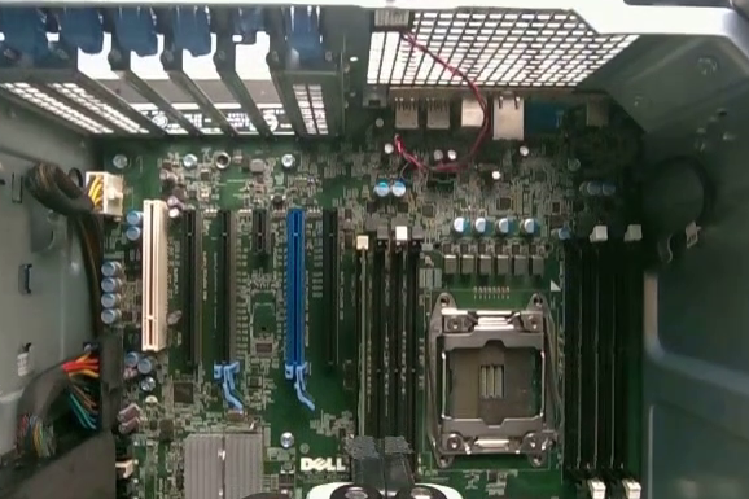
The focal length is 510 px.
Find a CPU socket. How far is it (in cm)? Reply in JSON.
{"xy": [487, 379], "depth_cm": 30.2}
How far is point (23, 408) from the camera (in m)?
0.234
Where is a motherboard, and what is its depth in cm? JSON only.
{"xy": [311, 297], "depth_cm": 30.4}
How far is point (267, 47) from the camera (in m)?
0.196
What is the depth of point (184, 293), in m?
0.293
